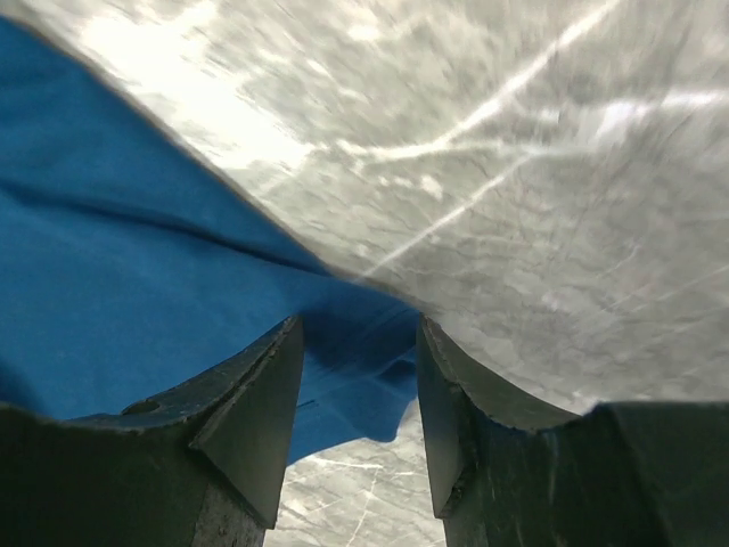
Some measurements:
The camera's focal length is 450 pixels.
How far to go forward till I'm level with the blue cloth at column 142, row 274?
Answer:
32 mm.
What's the left-right separation from the fingertips to the blue cloth?
Answer:
Left: 88 mm.
